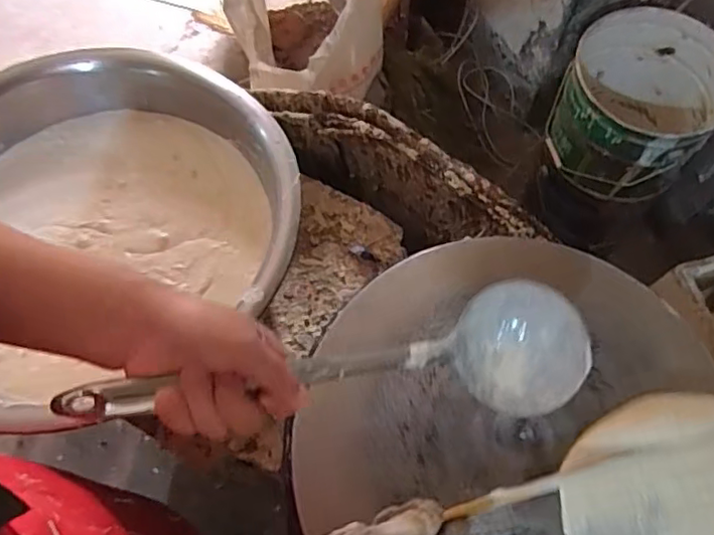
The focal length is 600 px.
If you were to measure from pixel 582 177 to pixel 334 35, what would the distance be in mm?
590

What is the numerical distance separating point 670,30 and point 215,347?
3.950ft

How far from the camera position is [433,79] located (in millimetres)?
1479

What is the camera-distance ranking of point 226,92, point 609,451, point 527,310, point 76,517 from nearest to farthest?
point 527,310 → point 609,451 → point 76,517 → point 226,92

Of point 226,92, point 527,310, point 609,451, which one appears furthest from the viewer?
point 226,92

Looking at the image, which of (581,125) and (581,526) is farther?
(581,125)

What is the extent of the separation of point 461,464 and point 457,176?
1.481 feet

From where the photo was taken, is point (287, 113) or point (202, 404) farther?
point (287, 113)

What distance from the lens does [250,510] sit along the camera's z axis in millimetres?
1280

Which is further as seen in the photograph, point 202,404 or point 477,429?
point 477,429

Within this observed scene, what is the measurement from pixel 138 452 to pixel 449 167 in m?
0.990

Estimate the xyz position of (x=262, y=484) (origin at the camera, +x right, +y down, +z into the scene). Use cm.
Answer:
(-20.2, 46.5, 130.8)

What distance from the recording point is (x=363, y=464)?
0.511 m

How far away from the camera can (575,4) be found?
134.9 cm

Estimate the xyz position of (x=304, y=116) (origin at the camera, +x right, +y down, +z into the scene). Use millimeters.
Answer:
(-76, -223, 895)

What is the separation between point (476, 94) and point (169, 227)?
1.256m

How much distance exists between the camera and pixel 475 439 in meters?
0.503

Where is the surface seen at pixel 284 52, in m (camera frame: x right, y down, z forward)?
(-0.162, -0.483, 1.370)

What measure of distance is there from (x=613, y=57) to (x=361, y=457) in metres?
1.122

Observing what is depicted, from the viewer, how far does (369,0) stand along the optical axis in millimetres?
1179

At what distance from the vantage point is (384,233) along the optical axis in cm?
90.0

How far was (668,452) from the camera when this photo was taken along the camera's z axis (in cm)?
47.7

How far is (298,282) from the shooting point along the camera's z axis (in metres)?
0.872
